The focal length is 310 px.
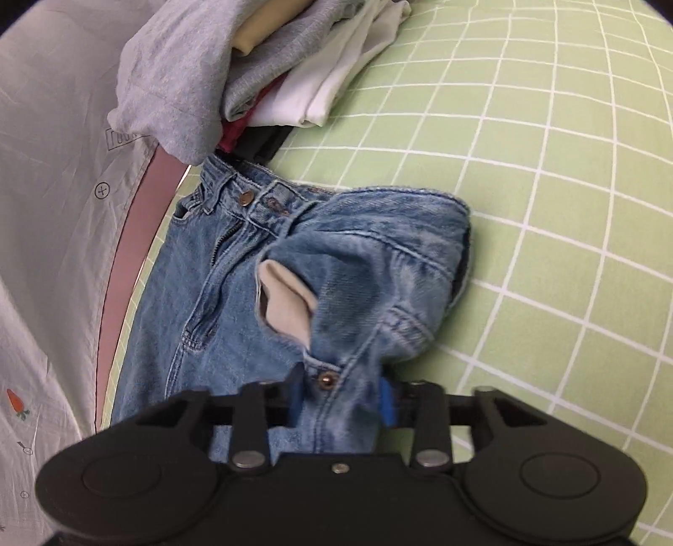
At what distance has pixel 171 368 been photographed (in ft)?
0.882

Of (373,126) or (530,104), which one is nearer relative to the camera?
(530,104)

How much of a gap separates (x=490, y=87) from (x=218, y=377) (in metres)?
0.310

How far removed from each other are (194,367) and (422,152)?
9.96 inches

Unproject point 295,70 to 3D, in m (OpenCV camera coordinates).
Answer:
(-0.045, -0.211, 0.242)

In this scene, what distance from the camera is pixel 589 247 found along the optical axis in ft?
0.409

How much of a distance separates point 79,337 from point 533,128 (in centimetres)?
69.5

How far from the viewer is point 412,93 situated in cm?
22.6

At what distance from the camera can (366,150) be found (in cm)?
23.4

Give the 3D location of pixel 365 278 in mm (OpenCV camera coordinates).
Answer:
(9, -5, 131)

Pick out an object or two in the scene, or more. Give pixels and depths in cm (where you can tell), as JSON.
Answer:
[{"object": "hip pocket", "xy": [286, 303]}, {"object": "green grid sheet", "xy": [547, 210], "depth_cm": 14.3}]

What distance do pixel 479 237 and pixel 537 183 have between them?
5.0 cm

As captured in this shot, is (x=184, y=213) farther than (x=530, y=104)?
Yes

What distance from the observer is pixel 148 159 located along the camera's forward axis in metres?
0.435

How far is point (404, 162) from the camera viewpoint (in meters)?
0.209

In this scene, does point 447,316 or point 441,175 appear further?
point 441,175

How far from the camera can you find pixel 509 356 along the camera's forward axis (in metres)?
0.137

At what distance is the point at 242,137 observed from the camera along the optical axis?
31.2 cm
